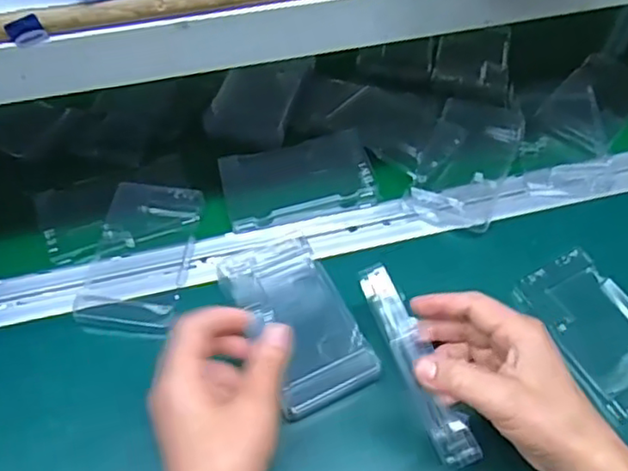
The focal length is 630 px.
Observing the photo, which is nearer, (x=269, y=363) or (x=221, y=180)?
(x=269, y=363)

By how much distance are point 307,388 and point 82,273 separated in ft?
0.69

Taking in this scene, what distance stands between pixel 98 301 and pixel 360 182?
23.4 centimetres

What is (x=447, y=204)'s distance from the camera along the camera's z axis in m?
0.53

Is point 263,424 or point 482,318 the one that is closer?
point 263,424

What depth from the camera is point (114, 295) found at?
47.5cm

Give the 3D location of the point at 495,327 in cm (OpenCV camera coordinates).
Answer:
(11.6, 5.9, 39.9)

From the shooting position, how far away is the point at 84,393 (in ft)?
1.44

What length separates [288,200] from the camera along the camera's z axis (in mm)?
540

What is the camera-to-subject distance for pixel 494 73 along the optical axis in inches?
24.65

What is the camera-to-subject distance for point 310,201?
0.53 metres

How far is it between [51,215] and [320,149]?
0.23 m

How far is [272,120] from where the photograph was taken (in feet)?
1.91

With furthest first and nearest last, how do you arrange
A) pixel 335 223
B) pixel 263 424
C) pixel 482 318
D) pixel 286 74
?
1. pixel 286 74
2. pixel 335 223
3. pixel 482 318
4. pixel 263 424

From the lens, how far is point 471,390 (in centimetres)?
35.3

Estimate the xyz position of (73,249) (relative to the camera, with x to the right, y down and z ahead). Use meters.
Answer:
(-0.193, 0.011, 0.505)

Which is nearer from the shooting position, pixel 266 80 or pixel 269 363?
pixel 269 363

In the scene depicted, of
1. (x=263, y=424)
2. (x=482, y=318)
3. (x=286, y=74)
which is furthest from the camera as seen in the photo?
(x=286, y=74)

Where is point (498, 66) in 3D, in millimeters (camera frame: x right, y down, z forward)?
(187, -171, 637)

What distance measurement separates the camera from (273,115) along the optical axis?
1.920ft

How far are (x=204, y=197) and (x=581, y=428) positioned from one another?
13.14 inches

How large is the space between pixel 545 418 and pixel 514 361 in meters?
0.04

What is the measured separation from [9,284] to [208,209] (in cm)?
16.8
